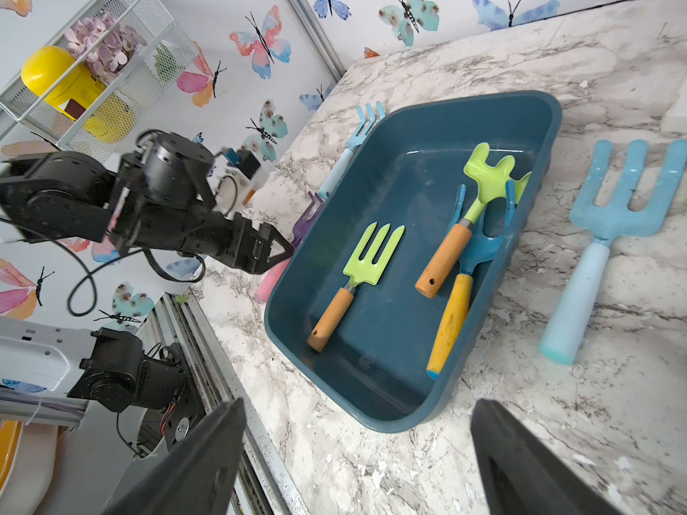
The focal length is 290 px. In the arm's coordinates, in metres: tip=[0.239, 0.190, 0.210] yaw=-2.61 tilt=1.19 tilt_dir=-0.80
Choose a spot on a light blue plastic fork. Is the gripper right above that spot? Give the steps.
Light blue plastic fork: pixel (622, 210)
Where the gripper would land: (481, 466)
Gap right in the picture ≈ 0.170 m
Gap up in the picture ≈ 0.174 m
Picture right, in the arm's axes = (cos(yaw), sin(yaw)) = (cos(-2.61), sin(-2.61)) = (-0.862, -0.507)
Picture up, in the arm's axes = (-sin(yaw), cos(yaw)) = (0.507, -0.862)
Move = gap right × picture right + gap up × picture up = 0.170 × (-0.862, -0.507) + 0.174 × (0.507, -0.862) = (-0.058, -0.236) m
Target = tip + move = (0.239, 0.190) + (-0.058, -0.236) = (0.181, -0.046) m
Distance to move = √((-0.058)² + (-0.236)²) = 0.243 m
Lined up (within 0.02 m)? 0.243 ≥ 0.02, so no
